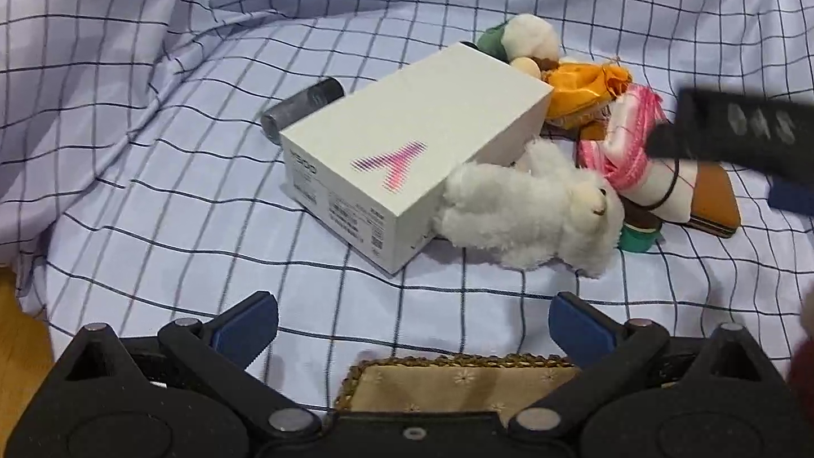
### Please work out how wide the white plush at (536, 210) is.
Around 7.3 centimetres, I'd say.

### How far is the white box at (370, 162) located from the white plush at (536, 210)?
The distance is about 9.1 centimetres.

